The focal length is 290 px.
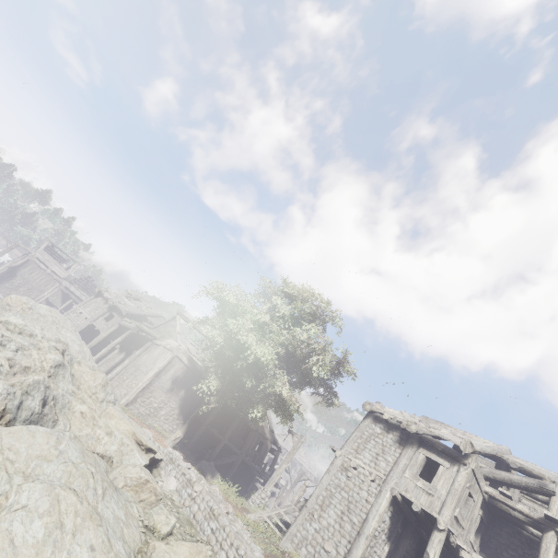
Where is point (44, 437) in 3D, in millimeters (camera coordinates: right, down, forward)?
(-5329, 3648, 6690)

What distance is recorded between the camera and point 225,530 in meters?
8.35

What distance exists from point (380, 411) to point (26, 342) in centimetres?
1573

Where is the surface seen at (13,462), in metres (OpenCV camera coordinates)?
(-5.29, 3.69, 5.86)

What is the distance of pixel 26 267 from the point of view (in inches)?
1614

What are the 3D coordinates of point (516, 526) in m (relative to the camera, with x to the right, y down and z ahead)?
(10.81, 11.31, 12.97)

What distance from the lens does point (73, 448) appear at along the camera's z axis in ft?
22.9

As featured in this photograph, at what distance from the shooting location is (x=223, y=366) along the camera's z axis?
1709 cm

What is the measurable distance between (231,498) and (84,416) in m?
9.67

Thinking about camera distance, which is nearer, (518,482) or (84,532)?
(84,532)

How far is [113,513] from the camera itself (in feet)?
20.0

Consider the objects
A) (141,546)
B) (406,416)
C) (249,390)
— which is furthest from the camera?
(249,390)

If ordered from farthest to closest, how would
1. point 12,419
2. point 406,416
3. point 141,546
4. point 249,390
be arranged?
point 249,390
point 406,416
point 12,419
point 141,546

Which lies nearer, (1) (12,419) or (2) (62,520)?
(2) (62,520)

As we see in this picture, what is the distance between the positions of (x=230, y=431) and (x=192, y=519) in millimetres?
15160

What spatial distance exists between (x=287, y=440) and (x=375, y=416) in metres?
55.3

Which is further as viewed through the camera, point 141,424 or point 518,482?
point 141,424

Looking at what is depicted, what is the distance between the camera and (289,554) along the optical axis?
39.7 ft

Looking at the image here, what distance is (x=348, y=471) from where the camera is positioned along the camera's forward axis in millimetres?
13915

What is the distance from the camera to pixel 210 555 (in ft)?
25.1

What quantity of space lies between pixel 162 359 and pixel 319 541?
15.6 metres

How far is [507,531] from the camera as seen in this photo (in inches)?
516

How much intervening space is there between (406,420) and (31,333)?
15.8 metres
